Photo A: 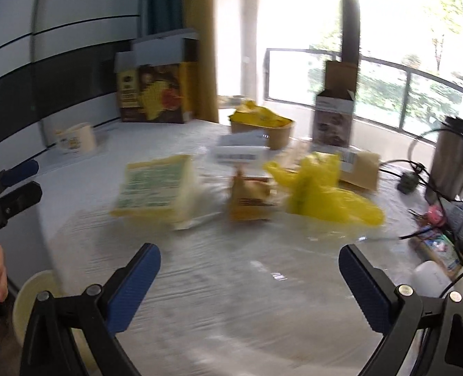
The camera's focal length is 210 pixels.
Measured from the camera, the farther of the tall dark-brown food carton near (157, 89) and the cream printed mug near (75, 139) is the tall dark-brown food carton.
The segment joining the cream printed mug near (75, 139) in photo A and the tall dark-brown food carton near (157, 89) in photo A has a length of 33.0 centimeters.
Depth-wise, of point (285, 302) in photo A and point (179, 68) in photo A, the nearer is point (285, 302) in photo A.
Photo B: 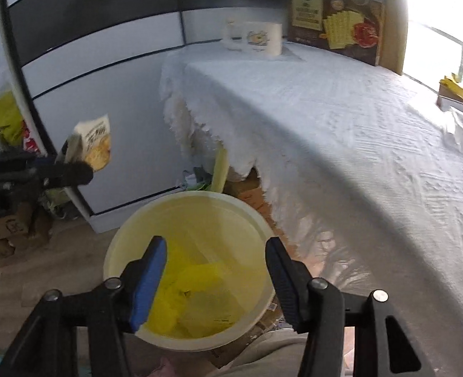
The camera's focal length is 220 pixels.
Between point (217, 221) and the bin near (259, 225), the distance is 7.2 centimeters.
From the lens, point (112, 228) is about 97.0 centimeters away.
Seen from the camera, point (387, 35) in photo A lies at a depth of 115.7 centimeters.
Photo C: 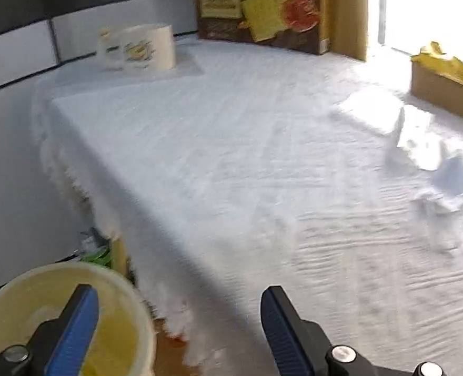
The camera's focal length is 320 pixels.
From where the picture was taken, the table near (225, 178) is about 27.0 centimeters away.
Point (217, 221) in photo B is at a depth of 33.2 centimeters.
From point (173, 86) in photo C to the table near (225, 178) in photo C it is 25.9 centimeters.
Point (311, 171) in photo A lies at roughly 26.6 centimeters from the camera.
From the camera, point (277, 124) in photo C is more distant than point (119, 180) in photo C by 8.5 centimeters.
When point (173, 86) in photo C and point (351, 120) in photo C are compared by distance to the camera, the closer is point (351, 120) in photo C.
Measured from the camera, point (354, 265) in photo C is 19.0 centimeters away.
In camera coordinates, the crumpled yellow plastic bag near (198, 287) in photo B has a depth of 38.7 centimeters.
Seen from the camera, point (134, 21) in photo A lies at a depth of 68.5 centimeters.
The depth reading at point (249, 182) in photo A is 27.2 centimeters.
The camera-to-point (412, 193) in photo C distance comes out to 25.0 centimeters.
